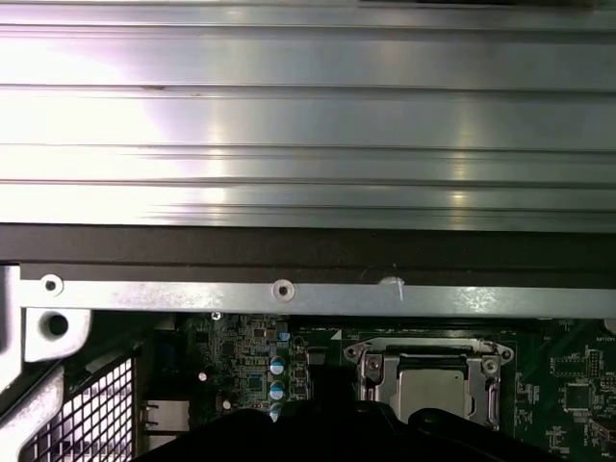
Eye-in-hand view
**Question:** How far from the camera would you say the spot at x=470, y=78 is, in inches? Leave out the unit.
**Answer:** 9.9

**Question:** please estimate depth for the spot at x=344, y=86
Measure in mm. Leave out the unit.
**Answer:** 252

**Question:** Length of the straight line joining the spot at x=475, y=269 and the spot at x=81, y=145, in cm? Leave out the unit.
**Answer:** 26.5

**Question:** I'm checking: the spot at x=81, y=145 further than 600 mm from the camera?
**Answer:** no

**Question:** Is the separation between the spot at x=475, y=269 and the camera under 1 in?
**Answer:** no

